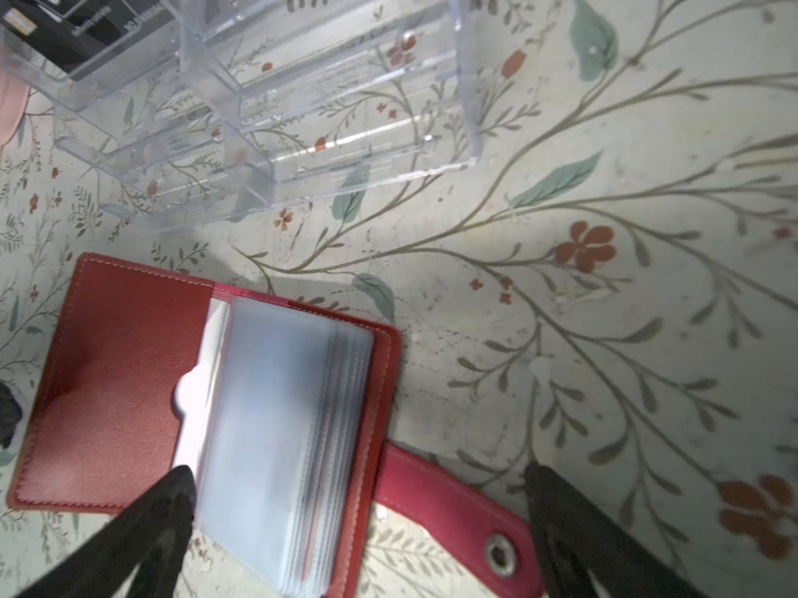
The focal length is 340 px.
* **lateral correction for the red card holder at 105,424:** left
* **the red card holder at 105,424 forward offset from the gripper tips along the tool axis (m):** 0.044
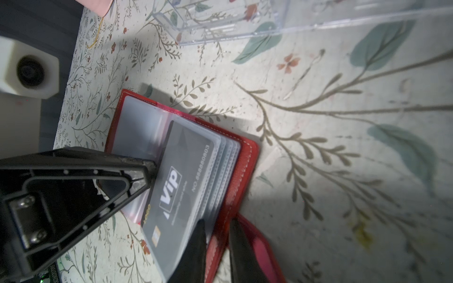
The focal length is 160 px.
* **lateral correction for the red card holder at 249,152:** right
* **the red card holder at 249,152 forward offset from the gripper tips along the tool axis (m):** 0.018
